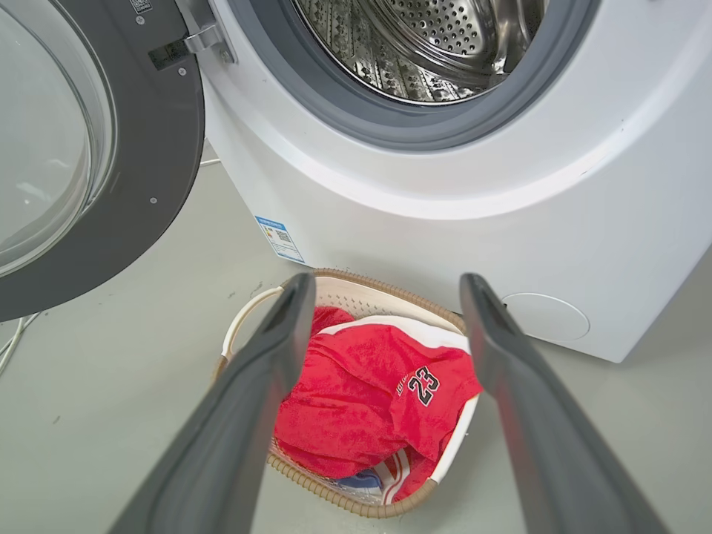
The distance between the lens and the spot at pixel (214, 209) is 97 centimetres.
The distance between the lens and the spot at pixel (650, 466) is 42 centimetres.
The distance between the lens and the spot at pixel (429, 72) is 66 centimetres.
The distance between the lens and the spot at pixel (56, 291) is 44 centimetres.
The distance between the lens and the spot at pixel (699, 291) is 55 centimetres.
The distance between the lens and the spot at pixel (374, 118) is 41 centimetres.
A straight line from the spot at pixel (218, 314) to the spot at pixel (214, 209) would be 35 centimetres long.
